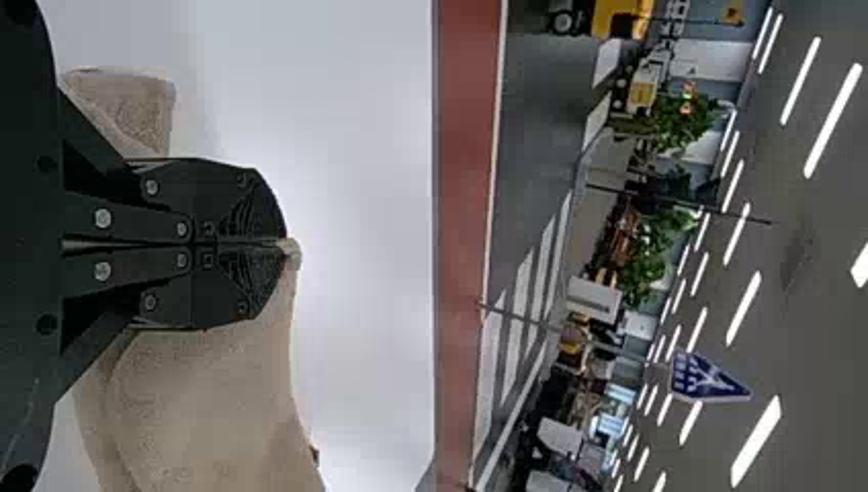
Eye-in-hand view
- To pick up the sign at (701,384), how wide is it across?
- 0.46 m
